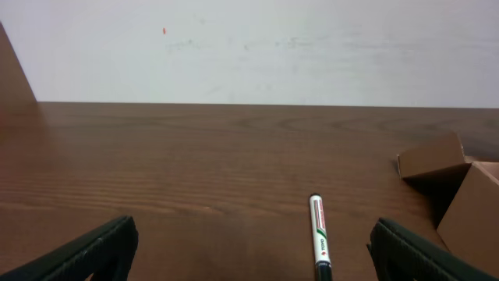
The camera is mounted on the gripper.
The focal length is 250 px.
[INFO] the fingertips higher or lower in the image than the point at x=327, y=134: lower
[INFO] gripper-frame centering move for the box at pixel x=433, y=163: 22.2 centimetres to the right, 8.6 centimetres down
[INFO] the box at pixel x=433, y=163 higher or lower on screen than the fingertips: higher
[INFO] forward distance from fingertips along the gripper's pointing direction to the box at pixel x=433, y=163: 19.1 centimetres
